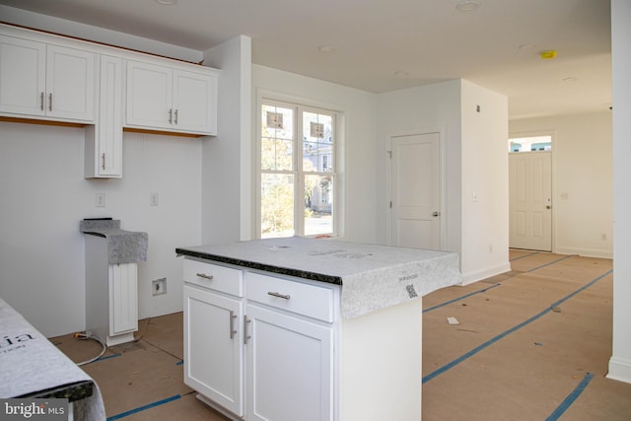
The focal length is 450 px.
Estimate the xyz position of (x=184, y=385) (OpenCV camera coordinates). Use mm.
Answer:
(-820, 1096, 2816)

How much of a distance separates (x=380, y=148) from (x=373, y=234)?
126 cm

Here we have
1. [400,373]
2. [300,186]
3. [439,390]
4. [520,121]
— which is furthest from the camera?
[520,121]

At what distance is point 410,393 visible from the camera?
2129 mm

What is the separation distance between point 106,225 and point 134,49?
1.63 metres

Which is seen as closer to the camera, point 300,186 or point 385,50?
point 385,50

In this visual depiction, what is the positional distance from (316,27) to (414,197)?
3062 millimetres

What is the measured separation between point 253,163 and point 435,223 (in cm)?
262

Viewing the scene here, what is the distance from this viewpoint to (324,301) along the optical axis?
1.78 metres

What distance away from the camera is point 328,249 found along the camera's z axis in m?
2.50

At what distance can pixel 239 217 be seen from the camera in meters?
4.12

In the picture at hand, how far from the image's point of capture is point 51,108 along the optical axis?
335cm

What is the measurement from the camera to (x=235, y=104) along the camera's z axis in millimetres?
4148

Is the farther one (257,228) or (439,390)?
(257,228)

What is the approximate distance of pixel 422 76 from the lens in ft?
18.3

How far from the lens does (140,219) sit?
4223mm

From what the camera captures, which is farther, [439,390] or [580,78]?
[580,78]

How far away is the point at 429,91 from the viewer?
602cm

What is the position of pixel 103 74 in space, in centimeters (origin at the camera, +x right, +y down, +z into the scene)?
(-170, -109, 359)

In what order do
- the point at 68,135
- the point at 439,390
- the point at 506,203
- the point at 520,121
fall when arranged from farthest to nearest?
the point at 520,121, the point at 506,203, the point at 68,135, the point at 439,390

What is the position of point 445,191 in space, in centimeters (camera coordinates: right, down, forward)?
(171, -25, 591)

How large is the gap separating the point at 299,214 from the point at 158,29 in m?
2.59

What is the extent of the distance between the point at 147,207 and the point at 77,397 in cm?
362
